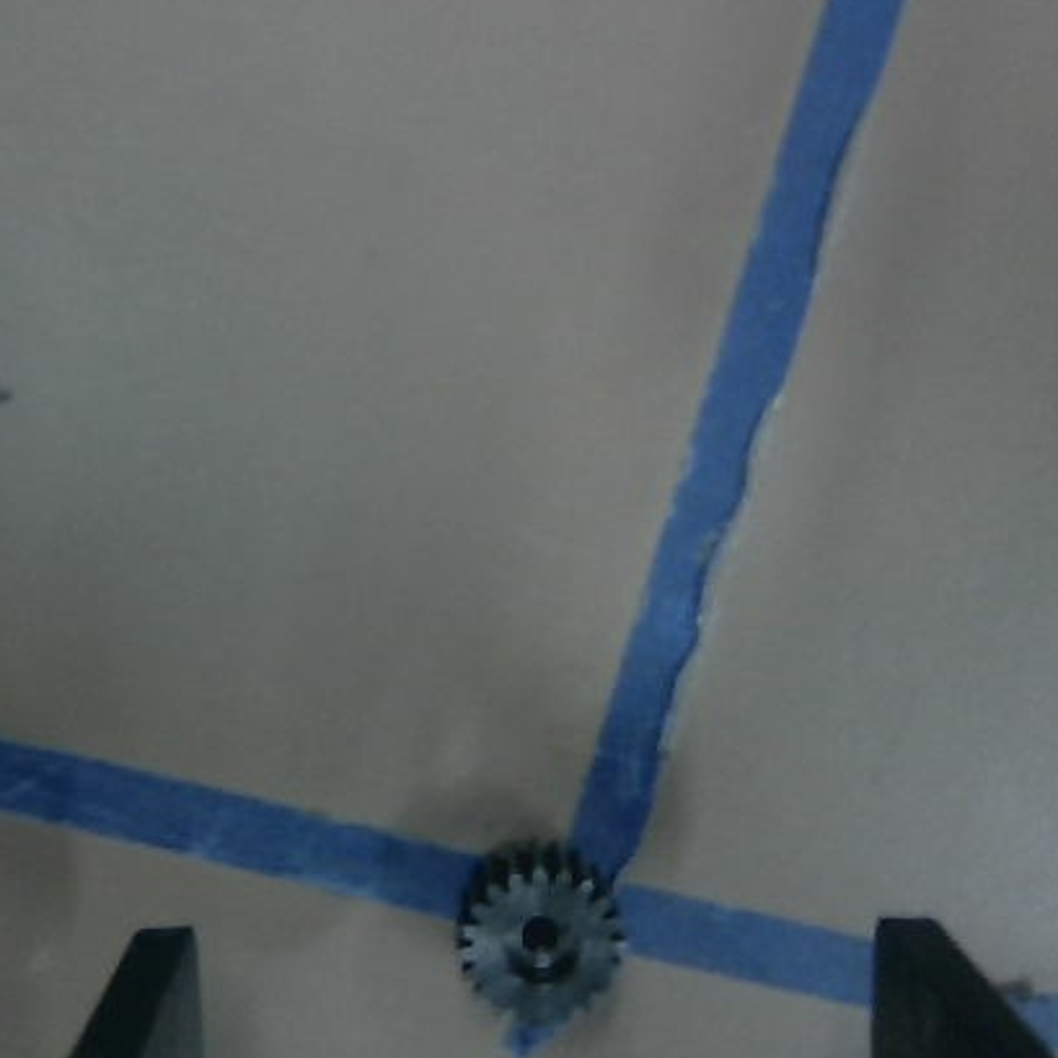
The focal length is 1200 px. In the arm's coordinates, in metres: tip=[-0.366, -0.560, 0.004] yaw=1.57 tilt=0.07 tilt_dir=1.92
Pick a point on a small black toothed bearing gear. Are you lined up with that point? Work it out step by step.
Small black toothed bearing gear: pixel (541, 942)
Going straight down, the gripper lands at: (528, 952)
Gap right in the image ~ 0.002 m
Gap up in the image ~ 0.001 m
Image right, in the arm's axes = (cos(yaw), sin(yaw)) = (cos(1.57), sin(1.57)) = (0.001, 1.000)
Image up, in the arm's axes = (-sin(yaw), cos(yaw)) = (-1.000, 0.001)
Move = gap right * image right + gap up * image up = 0.002 * (0.001, 1.000) + 0.001 * (-1.000, 0.001) = (-0.001, 0.002) m
Target = tip + move = (-0.366, -0.560) + (-0.001, 0.002) = (-0.367, -0.558) m
Distance to move = sqrt((-0.001)**2 + 0.002**2) = 0.002 m
Lined up (within 0.02 m)? 0.002 < 0.02, so yes
